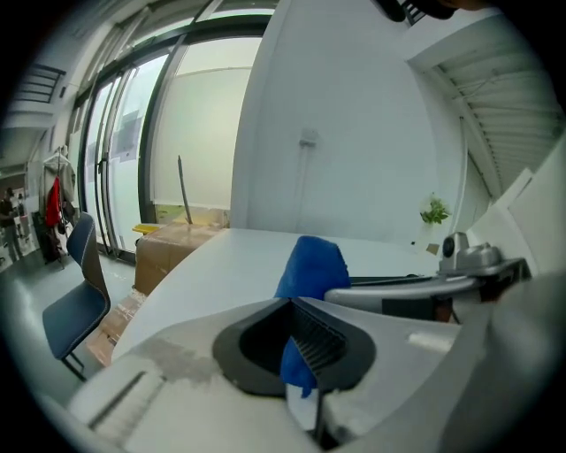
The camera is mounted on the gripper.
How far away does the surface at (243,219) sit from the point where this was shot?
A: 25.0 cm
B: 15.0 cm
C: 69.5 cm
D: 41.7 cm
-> C: 69.5 cm
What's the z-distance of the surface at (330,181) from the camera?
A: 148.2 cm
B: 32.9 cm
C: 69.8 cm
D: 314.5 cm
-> C: 69.8 cm
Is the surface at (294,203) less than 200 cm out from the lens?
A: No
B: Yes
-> B: Yes
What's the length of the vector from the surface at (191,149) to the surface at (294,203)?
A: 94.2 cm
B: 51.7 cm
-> A: 94.2 cm
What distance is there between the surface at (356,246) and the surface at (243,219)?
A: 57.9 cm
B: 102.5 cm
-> A: 57.9 cm
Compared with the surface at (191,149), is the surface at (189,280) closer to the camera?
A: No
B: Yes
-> B: Yes
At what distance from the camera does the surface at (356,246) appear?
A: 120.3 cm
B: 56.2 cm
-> B: 56.2 cm
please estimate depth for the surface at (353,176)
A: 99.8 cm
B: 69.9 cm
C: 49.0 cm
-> B: 69.9 cm
